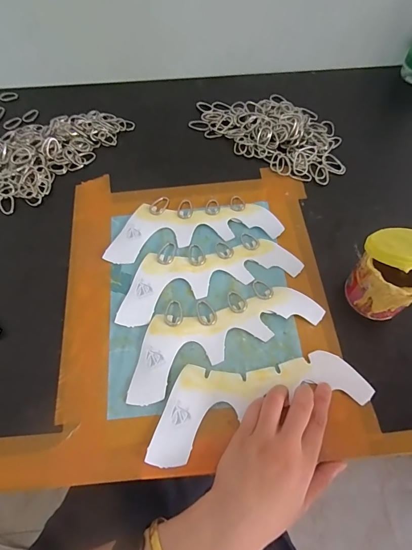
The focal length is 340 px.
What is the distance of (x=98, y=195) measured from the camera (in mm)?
459

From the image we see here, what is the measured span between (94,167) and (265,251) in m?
0.28

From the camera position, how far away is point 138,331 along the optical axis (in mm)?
371

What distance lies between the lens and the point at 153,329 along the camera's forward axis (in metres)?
0.37

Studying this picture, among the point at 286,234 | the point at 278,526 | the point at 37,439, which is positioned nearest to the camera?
the point at 278,526

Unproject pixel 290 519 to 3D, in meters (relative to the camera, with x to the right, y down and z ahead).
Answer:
(0.070, 0.200, 0.276)

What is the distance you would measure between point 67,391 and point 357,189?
1.446ft

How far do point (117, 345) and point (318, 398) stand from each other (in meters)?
0.21

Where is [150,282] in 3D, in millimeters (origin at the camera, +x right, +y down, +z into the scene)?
(-65, 9, 394)

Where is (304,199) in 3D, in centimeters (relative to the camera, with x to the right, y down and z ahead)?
(13.3, -10.2, 45.6)

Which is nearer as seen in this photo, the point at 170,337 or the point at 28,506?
the point at 170,337

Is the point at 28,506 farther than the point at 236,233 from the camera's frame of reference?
Yes

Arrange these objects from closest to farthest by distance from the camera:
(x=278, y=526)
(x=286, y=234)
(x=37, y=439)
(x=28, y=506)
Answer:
(x=278, y=526), (x=37, y=439), (x=286, y=234), (x=28, y=506)

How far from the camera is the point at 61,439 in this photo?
1.056 ft

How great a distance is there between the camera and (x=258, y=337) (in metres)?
0.36

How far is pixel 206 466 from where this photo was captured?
30.7 cm

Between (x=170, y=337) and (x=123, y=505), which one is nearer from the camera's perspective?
(x=170, y=337)

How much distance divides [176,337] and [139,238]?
140 mm

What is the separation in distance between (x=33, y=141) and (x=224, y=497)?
0.50m

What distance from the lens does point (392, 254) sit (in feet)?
1.05

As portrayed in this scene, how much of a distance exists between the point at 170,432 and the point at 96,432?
7.2 cm

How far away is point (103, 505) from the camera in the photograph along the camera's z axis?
1.454 feet

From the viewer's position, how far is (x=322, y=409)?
316 mm
